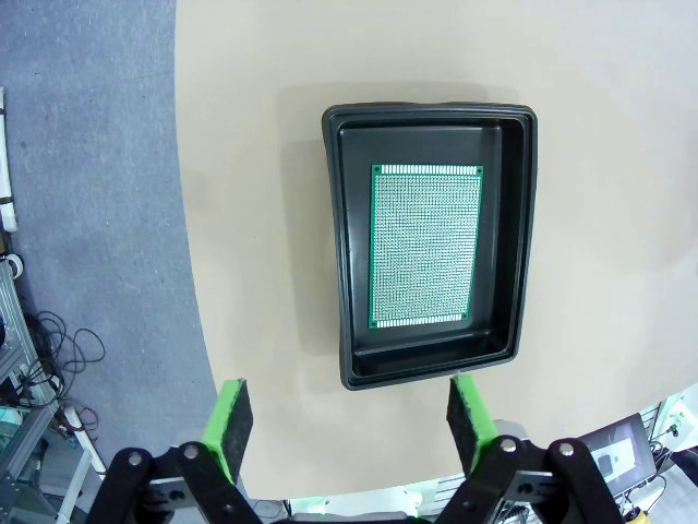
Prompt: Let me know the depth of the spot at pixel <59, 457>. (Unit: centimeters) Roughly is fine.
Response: 132 cm

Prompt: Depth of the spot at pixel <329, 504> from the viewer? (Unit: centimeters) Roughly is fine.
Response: 51 cm

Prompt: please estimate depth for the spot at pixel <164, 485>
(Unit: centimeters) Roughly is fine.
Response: 9 cm

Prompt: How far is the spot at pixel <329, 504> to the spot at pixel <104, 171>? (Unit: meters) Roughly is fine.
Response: 1.05 m

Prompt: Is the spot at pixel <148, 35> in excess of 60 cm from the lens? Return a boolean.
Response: true

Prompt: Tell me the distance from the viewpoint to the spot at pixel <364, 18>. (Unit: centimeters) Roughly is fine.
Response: 21 cm

